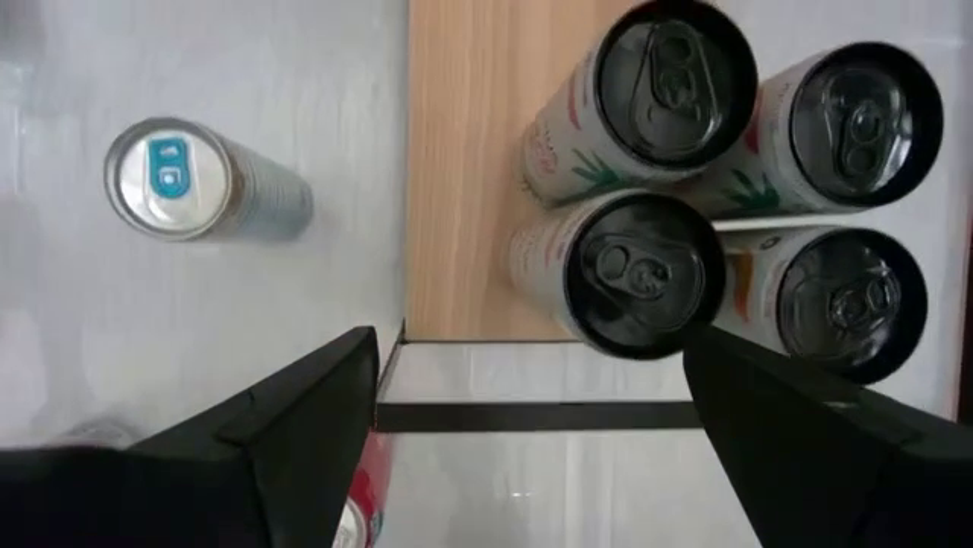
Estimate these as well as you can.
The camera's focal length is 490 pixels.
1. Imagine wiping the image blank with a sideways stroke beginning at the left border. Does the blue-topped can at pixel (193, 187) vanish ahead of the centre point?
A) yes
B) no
A)
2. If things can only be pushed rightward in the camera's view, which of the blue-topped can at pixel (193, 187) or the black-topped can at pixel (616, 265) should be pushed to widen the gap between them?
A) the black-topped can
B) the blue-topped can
A)
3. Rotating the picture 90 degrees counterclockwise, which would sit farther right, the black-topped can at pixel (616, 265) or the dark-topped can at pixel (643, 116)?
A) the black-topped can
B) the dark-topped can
A)
